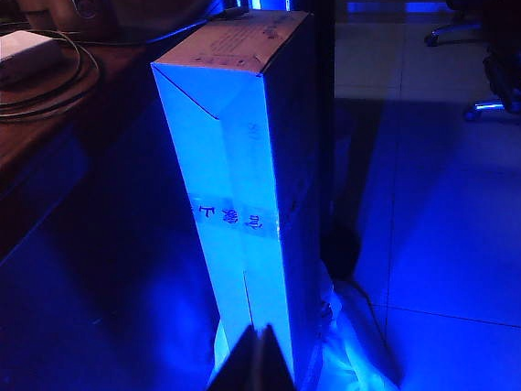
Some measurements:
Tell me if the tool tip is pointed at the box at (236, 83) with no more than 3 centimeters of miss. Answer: no
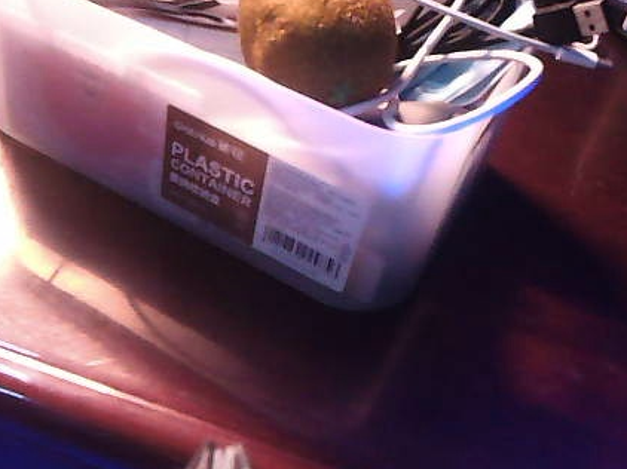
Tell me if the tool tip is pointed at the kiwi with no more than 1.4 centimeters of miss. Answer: no
